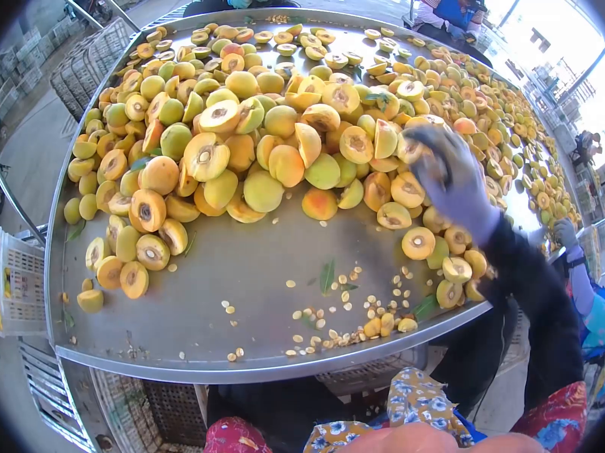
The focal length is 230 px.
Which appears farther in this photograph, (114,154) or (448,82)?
(448,82)

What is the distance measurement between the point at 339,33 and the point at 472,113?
1.854ft

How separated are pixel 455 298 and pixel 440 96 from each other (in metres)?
0.519

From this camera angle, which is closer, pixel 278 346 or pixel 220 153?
pixel 220 153

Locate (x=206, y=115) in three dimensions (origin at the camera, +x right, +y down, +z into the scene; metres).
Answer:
(-0.138, -0.160, 0.286)

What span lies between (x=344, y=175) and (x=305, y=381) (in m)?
0.405

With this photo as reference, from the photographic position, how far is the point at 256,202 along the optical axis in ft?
1.073

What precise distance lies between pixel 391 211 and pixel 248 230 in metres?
0.245

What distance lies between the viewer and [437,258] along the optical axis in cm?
39.4

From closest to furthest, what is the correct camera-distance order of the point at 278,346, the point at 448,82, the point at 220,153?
the point at 220,153 < the point at 278,346 < the point at 448,82

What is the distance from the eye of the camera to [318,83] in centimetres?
37.5

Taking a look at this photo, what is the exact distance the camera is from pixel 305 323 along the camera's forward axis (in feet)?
1.113

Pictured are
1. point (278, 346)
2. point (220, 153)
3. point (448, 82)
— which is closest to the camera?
point (220, 153)

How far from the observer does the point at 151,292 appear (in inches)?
12.45

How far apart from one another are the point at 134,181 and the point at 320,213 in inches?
13.42

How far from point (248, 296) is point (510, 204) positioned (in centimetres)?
80.6

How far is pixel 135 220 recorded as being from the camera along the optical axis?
11.93 inches

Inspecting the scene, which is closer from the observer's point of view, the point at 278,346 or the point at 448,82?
the point at 278,346

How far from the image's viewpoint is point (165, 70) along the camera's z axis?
1.239ft

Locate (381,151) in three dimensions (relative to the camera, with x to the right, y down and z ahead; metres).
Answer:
(0.124, -0.117, 0.333)

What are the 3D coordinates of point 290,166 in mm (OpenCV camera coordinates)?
(-17, -86, 325)

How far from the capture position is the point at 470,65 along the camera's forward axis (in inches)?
29.80

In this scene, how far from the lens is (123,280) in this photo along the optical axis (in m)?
0.292
